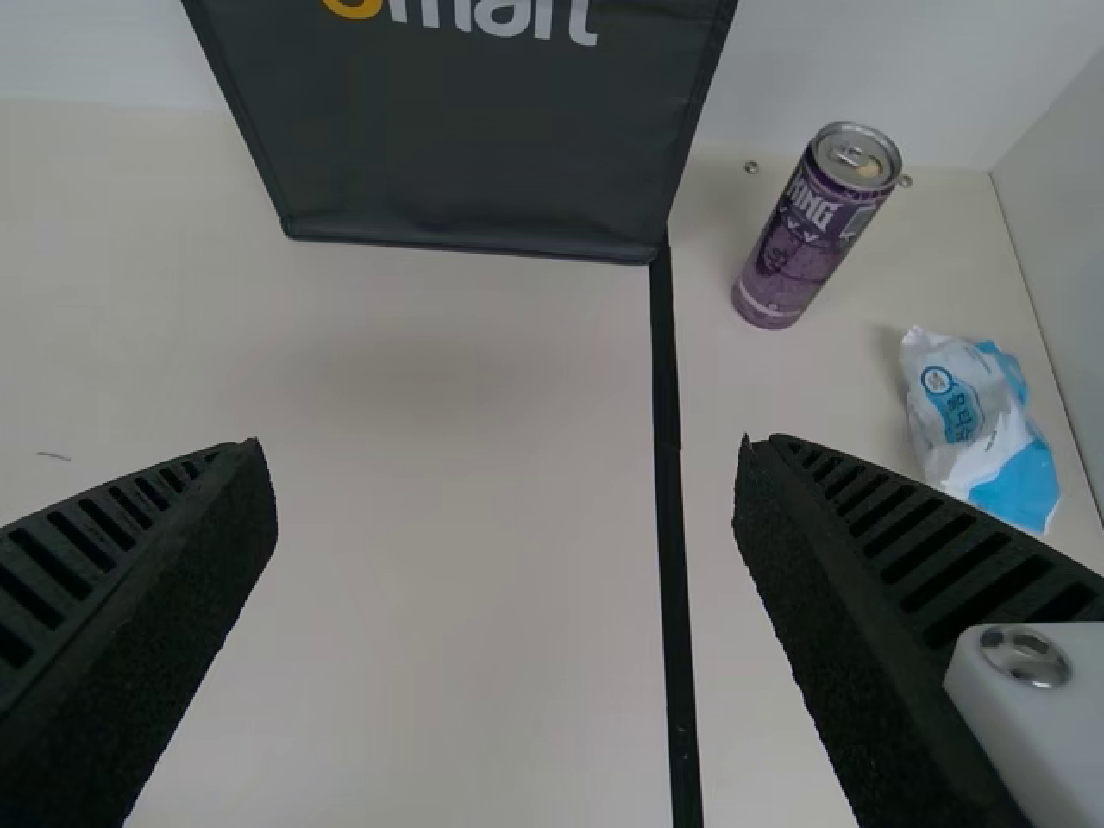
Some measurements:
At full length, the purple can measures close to 15.2 cm.
